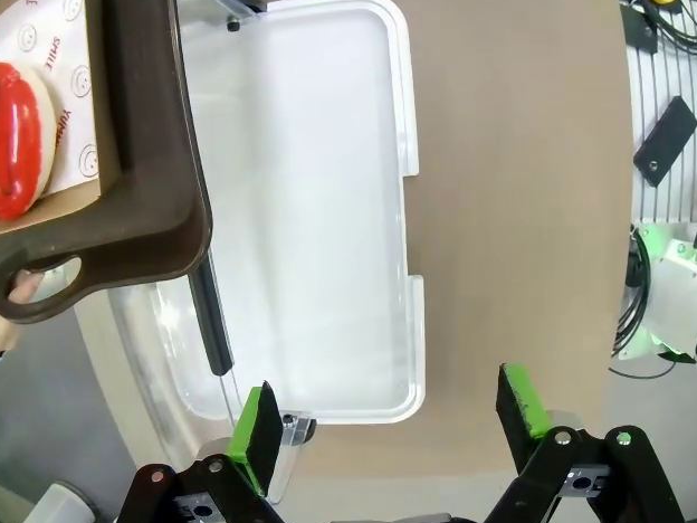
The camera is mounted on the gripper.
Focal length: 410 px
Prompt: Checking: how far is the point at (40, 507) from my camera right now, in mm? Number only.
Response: 1751

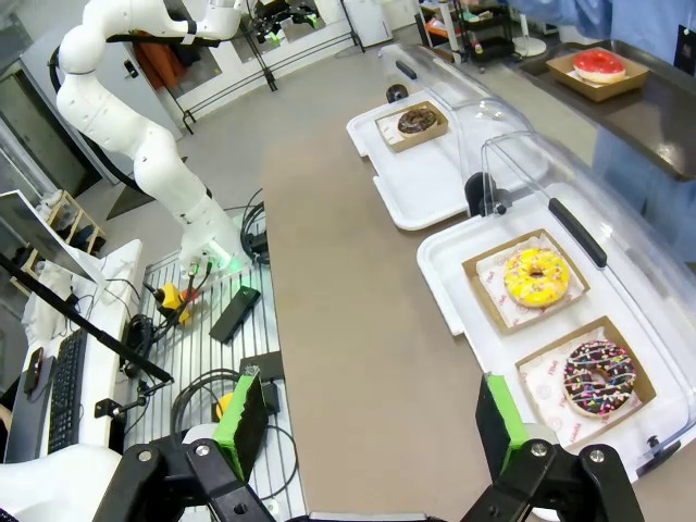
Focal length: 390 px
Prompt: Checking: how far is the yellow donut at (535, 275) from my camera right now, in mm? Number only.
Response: 503

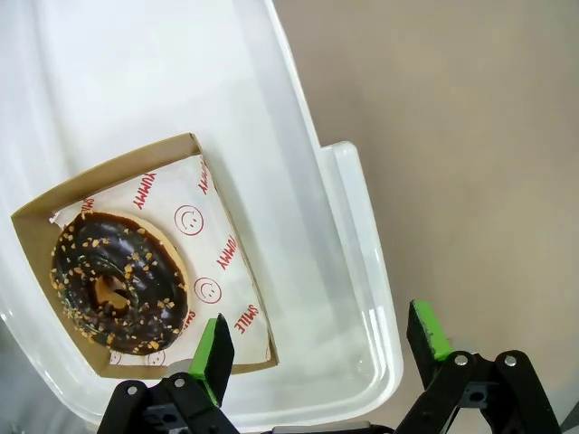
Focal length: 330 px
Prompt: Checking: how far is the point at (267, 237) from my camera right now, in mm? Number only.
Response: 178

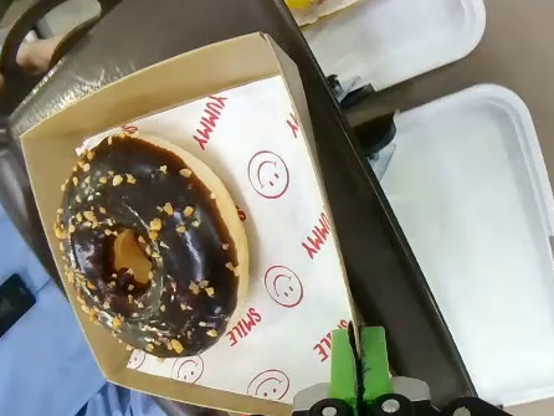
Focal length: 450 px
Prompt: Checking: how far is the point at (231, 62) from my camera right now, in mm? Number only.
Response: 141

